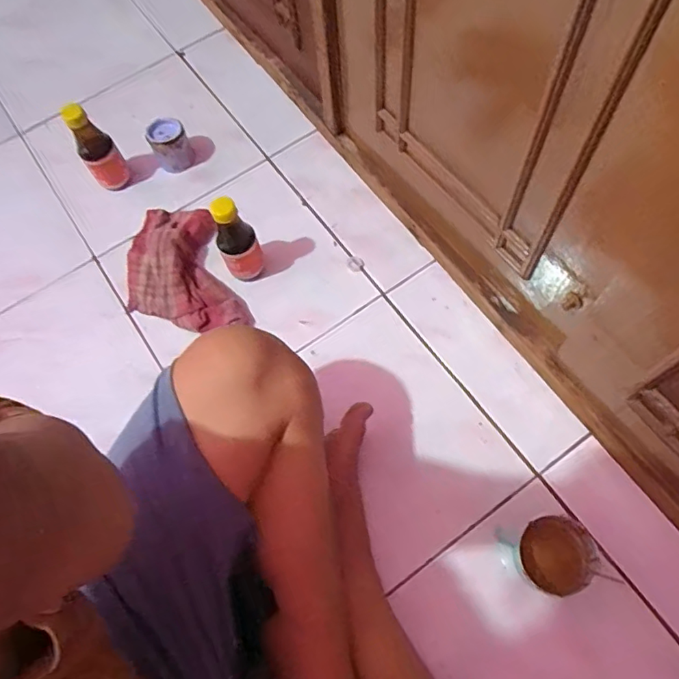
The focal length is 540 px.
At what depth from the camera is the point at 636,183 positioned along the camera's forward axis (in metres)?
0.470

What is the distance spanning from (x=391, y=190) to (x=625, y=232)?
37.9cm

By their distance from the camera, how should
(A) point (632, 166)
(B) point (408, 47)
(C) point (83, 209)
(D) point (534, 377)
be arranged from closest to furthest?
1. (A) point (632, 166)
2. (B) point (408, 47)
3. (D) point (534, 377)
4. (C) point (83, 209)

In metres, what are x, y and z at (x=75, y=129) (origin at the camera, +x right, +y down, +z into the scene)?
(-0.410, -0.327, 0.843)

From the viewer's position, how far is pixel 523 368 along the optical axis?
703 millimetres

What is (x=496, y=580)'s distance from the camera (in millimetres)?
599

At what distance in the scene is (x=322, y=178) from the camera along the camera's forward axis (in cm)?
87.8

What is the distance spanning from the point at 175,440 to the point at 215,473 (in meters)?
0.046

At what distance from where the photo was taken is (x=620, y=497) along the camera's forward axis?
637 mm

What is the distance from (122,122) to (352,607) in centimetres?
101.0

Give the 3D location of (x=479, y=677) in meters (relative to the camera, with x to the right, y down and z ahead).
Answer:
(0.149, 0.360, 0.578)

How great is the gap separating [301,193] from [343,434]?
44.0cm

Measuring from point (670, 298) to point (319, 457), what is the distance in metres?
0.378

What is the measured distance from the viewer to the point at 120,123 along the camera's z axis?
1097 mm

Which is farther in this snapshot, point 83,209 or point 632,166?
point 83,209

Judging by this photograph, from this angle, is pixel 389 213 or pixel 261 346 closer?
pixel 261 346

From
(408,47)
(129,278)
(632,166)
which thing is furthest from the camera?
(129,278)

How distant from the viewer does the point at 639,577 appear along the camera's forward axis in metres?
0.606

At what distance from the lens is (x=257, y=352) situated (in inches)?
19.52

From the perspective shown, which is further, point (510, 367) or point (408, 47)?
point (510, 367)

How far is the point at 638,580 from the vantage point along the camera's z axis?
60.4cm

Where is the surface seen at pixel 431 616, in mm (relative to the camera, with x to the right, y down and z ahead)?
(102, 306, 600)

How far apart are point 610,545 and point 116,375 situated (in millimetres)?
663
